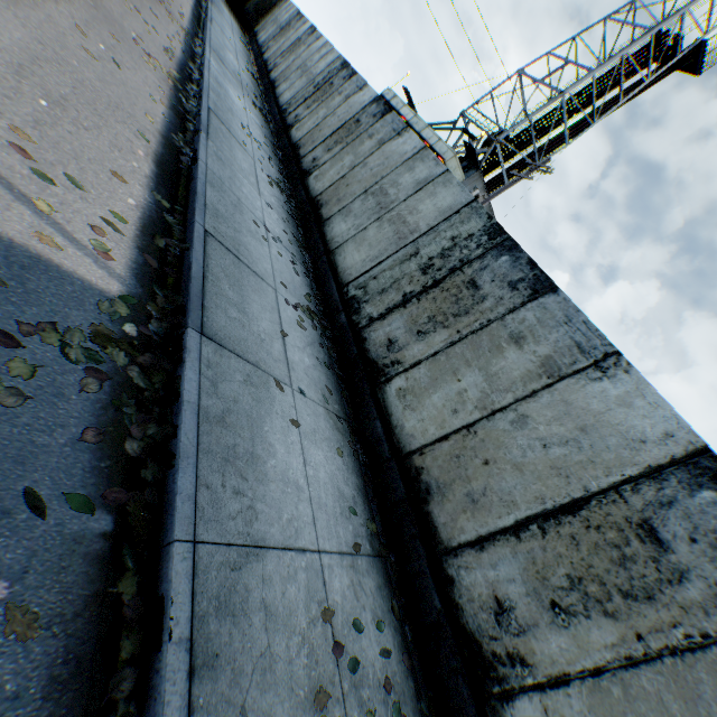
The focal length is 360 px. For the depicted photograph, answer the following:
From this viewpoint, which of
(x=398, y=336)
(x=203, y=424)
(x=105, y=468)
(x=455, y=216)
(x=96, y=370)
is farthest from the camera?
(x=455, y=216)

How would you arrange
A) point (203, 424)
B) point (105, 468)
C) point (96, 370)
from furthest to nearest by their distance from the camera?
point (203, 424), point (96, 370), point (105, 468)

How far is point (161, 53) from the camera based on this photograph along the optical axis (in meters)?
7.26

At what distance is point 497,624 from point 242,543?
109 inches

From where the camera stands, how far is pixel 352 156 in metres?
9.32

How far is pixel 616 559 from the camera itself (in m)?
3.34

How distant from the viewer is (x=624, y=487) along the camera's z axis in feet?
11.6

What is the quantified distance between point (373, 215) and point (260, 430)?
584 cm

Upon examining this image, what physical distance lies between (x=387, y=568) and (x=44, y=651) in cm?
327

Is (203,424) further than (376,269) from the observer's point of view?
No

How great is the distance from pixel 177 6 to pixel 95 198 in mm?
12214

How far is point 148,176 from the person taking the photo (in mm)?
4383

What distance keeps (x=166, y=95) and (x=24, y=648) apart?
776 cm

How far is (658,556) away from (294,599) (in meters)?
3.22

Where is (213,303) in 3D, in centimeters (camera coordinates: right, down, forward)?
(-154, -59, 381)

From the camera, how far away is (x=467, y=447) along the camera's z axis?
14.7ft

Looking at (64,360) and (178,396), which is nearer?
(64,360)

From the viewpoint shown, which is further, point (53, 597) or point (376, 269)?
point (376, 269)

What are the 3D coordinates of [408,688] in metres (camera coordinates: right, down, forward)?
(0.46, 3.07, 3.34)

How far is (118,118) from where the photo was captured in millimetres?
4465

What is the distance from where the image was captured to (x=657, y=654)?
117 inches

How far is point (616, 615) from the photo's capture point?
3.18 meters

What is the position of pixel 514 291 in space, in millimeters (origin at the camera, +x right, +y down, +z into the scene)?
(2243, -957, 5145)
